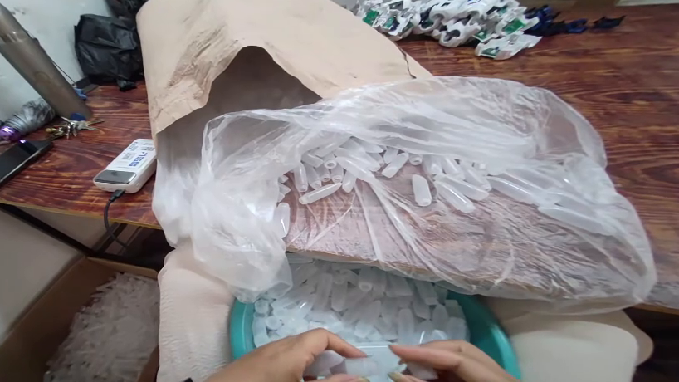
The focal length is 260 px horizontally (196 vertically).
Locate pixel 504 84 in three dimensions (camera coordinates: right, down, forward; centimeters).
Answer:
(17.3, -15.4, 39.4)

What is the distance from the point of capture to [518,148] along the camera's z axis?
0.42 metres

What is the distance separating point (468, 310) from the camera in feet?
1.19

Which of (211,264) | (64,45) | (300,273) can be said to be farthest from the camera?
(64,45)

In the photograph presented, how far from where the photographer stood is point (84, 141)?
0.42 meters

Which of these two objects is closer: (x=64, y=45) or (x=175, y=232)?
(x=175, y=232)

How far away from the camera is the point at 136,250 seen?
2.763 feet

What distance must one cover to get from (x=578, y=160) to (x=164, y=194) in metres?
0.51

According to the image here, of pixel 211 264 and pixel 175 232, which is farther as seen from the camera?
pixel 175 232

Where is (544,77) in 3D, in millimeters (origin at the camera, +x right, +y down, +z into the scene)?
(382, -289, 723)

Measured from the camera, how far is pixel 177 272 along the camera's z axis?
0.910ft

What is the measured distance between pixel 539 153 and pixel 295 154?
0.35 meters

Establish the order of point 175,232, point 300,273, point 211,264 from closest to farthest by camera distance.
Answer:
point 211,264, point 175,232, point 300,273

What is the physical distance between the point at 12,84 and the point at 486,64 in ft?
3.43

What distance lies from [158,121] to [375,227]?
311 millimetres

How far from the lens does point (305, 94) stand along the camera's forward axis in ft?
1.33

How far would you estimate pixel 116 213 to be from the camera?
0.31 meters

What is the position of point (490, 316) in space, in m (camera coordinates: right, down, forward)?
(0.170, 0.197, 0.355)

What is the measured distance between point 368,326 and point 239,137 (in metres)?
0.36

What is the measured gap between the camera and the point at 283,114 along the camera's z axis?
0.28 metres

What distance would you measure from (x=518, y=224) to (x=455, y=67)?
0.57 m

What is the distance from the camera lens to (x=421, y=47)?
2.851ft
